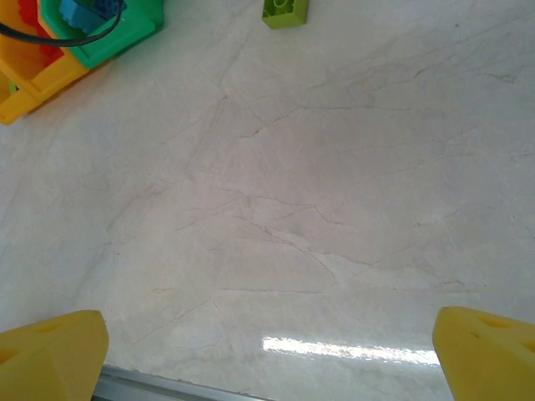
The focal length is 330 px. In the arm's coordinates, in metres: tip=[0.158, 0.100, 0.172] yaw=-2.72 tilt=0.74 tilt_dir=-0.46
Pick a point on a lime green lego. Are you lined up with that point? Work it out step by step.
Lime green lego: at (281, 12)
Going straight down, the gripper lands at: (385, 265)
Offset right in the picture ≈ -0.070 m
Offset up in the picture ≈ 0.208 m
Picture right, in the arm's axes = (cos(yaw), sin(yaw)) = (cos(-2.72), sin(-2.72)) = (-0.912, -0.409)
Picture up, in the arm's axes = (-sin(yaw), cos(yaw)) = (0.409, -0.912)
Move = offset right × picture right + offset up × picture up = -0.070 × (-0.912, -0.409) + 0.208 × (0.409, -0.912) = (0.149, -0.161) m
New position = tip + move = (0.158, 0.100) + (0.149, -0.161) = (0.307, -0.061) m
Length of the move = √(0.149² + (-0.161)²) = 0.219 m
Lined up (within 0.02 m)? 0.219 ≥ 0.02, so no
